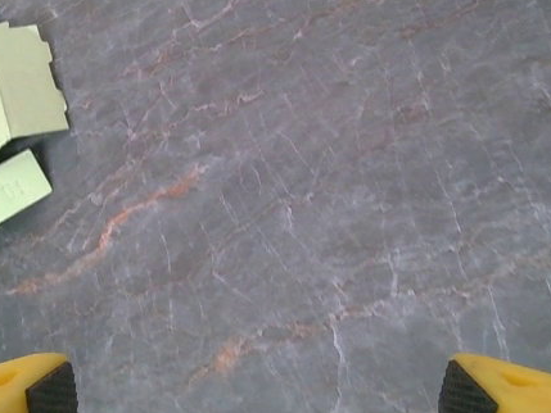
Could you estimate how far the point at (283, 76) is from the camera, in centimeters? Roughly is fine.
27

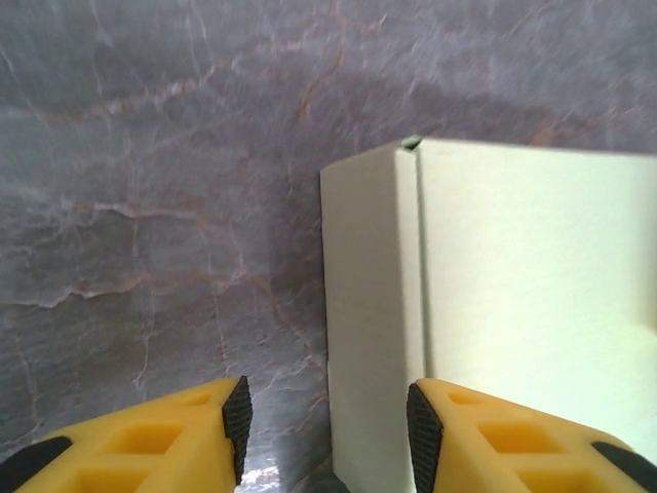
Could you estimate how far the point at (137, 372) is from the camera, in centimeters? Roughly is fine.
10

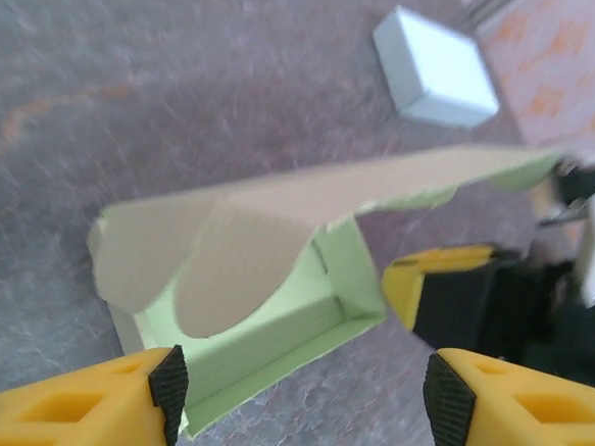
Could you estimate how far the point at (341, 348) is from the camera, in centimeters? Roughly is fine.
28

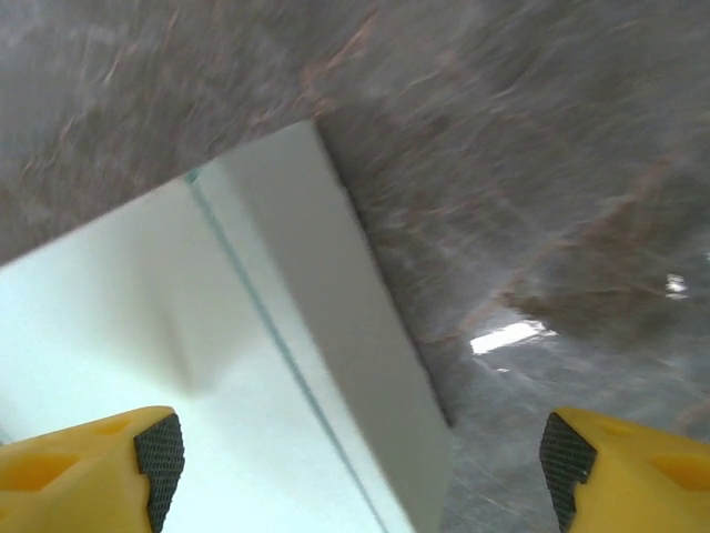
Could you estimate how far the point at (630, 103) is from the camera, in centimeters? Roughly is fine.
8

